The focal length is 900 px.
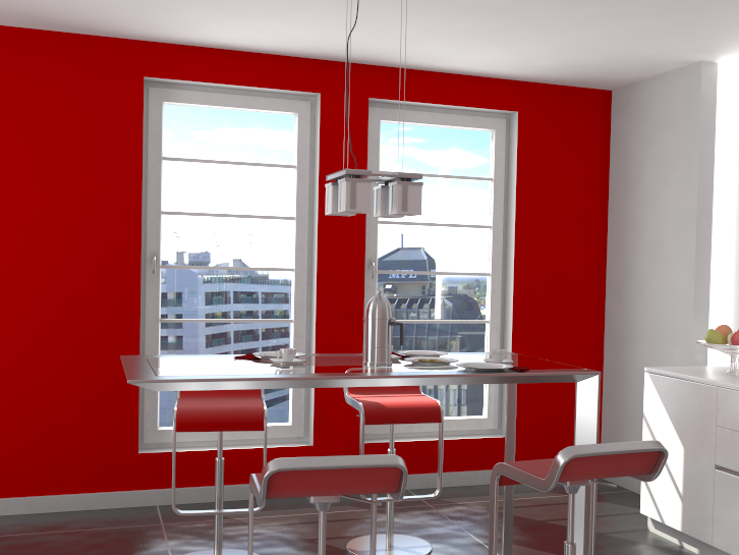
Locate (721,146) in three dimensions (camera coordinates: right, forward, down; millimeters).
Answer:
(2064, 5205, -772)

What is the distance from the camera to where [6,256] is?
494 cm

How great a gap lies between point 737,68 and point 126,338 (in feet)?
12.4

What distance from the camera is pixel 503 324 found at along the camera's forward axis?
5.92m

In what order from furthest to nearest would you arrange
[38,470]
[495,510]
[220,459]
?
[38,470]
[220,459]
[495,510]

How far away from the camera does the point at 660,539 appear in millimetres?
4581

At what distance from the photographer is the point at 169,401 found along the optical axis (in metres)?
5.31

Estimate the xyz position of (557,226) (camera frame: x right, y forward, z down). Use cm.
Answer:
(123, 588, -33)

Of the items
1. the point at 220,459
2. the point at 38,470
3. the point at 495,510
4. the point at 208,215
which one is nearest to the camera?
the point at 495,510

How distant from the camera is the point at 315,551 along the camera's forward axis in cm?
435

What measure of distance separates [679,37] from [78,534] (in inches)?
156

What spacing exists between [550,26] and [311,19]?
1191mm

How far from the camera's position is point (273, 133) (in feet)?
17.9

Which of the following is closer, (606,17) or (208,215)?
(606,17)

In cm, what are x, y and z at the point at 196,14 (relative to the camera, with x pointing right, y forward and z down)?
(-85, 456, -130)

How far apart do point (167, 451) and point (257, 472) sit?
0.53m

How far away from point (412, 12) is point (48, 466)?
309 centimetres

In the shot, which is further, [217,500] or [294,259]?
[294,259]

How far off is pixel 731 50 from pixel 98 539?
417 cm

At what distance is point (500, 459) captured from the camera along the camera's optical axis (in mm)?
5785

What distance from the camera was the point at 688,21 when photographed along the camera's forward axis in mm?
4314

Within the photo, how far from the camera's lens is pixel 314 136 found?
553 cm

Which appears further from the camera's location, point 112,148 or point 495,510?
point 112,148
